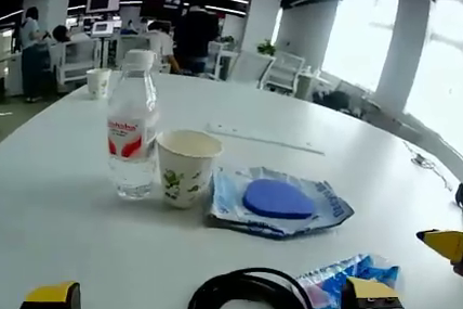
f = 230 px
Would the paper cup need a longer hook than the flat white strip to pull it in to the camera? no
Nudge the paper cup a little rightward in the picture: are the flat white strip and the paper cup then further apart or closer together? closer together
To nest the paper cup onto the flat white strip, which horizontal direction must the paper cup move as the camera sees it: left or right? right
